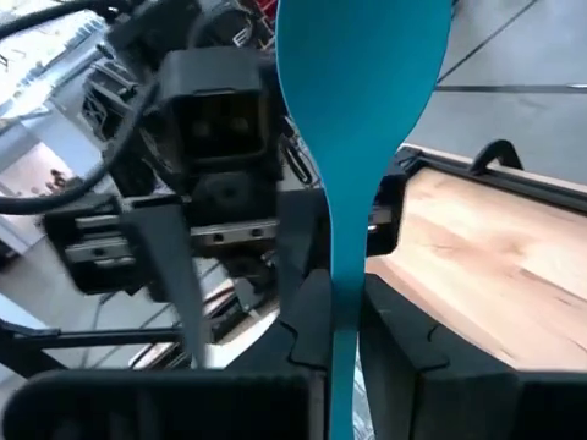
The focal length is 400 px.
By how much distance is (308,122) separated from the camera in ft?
0.29

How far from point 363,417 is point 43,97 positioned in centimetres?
516.8

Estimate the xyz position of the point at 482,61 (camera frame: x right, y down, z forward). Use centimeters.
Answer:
(152.7, -127.9, 313.3)

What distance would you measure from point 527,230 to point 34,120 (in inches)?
203.60

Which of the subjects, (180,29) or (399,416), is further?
(180,29)

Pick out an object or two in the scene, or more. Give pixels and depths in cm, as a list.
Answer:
- teal spatula [349,110]: 8.7 cm

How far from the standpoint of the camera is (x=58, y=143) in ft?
15.10

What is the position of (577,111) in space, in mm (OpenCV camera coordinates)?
(1500, -571, 2016)

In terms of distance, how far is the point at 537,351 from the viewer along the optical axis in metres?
0.37

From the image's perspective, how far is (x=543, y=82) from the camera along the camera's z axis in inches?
94.59

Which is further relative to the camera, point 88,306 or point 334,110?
point 88,306

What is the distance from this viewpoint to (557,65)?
2.46 m

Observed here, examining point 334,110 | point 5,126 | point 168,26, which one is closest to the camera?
point 334,110

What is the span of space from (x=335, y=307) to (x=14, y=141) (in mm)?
5357

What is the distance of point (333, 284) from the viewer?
0.10m

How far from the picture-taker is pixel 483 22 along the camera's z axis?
369.9 centimetres

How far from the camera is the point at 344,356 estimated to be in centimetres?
9.8

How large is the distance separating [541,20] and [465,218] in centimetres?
341.3
